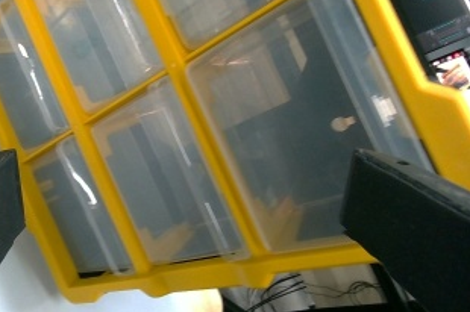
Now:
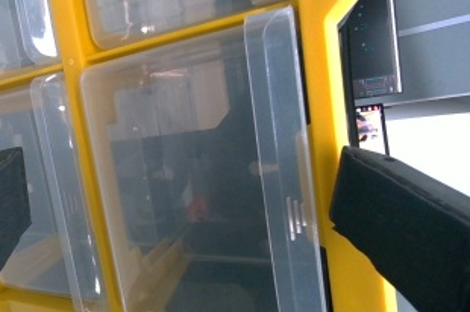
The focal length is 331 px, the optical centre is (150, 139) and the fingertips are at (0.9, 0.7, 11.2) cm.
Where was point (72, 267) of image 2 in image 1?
[215, 227]
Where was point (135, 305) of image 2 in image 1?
[274, 236]
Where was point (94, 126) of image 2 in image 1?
[208, 111]
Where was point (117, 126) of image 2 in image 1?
[221, 109]
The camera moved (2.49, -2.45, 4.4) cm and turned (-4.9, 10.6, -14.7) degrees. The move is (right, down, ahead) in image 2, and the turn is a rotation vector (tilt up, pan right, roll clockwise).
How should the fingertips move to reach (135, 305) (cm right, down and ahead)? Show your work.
In image 1: (274, 236)
Lens distortion: small
With the camera's turn undone = (274, 236) rotated by (4.9, -10.6, 14.7) degrees = (184, 221)
Disparity in y = 221 − 305 = -84 px
Pixels from centre = 221 − 139 = 82 px
Depth = (focal length × move down − pixels from centre × move ahead) ÷ disparity = (331 × (-2.45) − 82 × 4.4) ÷ (-84) = (-810.95 − 360.8) ÷ (-84) = -1171.75 ÷ (-84) = 13.9 cm
Right of the camera = (x − centre x) × depth ÷ focal length = (135 − 150) × 13.9 ÷ 331 = -0.6 cm
Down from the camera = (y − centre y) × depth ÷ focal length = (305 − 139) × 13.9 ÷ 331 = 7.0 cm
Offset = (right, down, depth) − fingertips = (-0.6, 7.0, 13.9) − (0.9, 0.7, 11.2) = (-1.5, 6.3, 2.7) cm
Between the fingers? no
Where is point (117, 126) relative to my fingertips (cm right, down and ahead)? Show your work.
In image 1: (221, 109)
Lens distortion: small
With the camera's turn undone = (221, 109) rotated by (4.9, -10.6, 14.7) degrees = (168, 93)
Disparity in x = 168 − 117 = 51 px
Pixels from centre = 168 − 150 = 18 px
Depth = (focal length × move right − pixels from centre × move ahead) ÷ disparity = (331 × 2.49 − 18 × 4.4) ÷ 51 = (824.19 − 79.2) ÷ 51 = 744.99 ÷ 51 = 14.6 cm
Right of the camera = (x − centre x) × depth ÷ focal length = (117 − 150) × 14.6 ÷ 331 = -1.5 cm
Down from the camera = (y − centre y) × depth ÷ focal length = (126 − 139) × 14.6 ÷ 331 = -0.6 cm
Offset = (right, down, depth) − fingertips = (-1.5, -0.6, 14.6) − (0.9, 0.7, 11.2) = (-2.4, -1.3, 3.4) cm
Between the fingers? no
